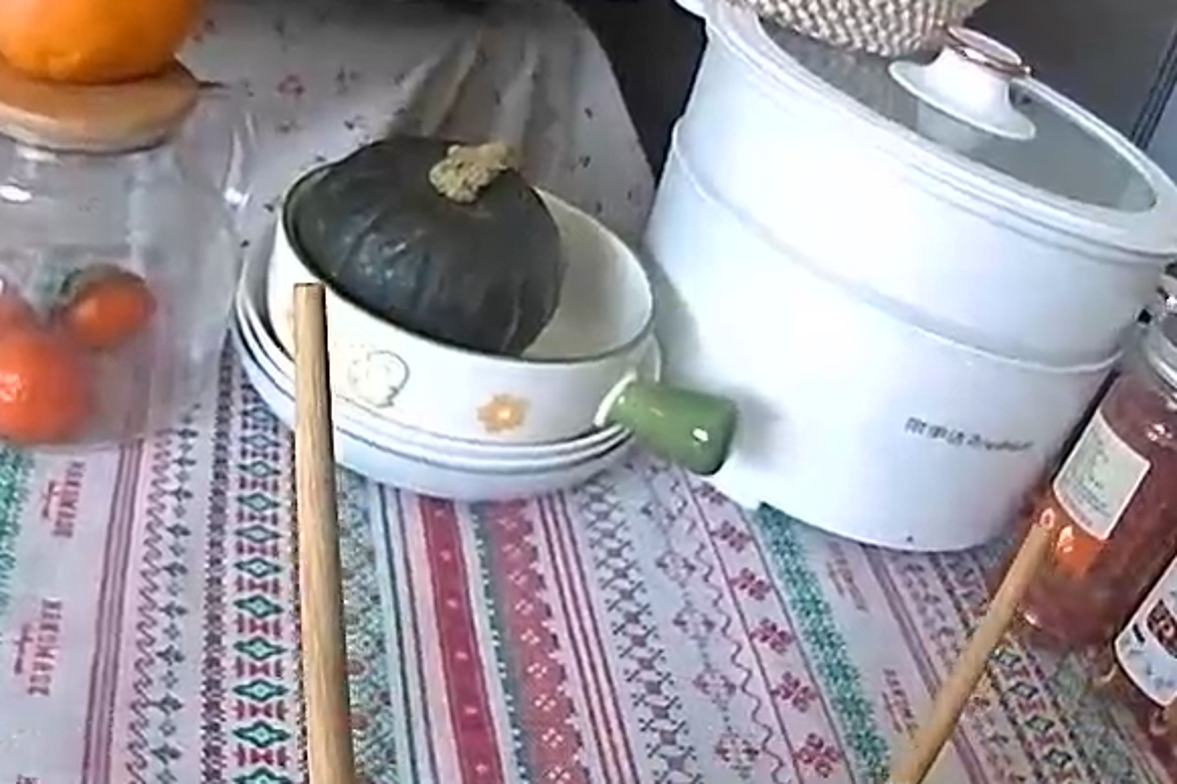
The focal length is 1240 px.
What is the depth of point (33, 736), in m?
0.35
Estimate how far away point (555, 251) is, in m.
0.47
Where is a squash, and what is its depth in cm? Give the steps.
Pixel: (441, 239)
Edges: (289, 198), (566, 267)
Apparent size = sqrt((566 - 289)^2 + (267 - 198)^2) = 285 px
Physical size ≈ 10.8 cm
Distance = focal length * physical size / apparent size = 1240 * 10.8 / 285 = 47.0 cm
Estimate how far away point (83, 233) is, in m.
0.43
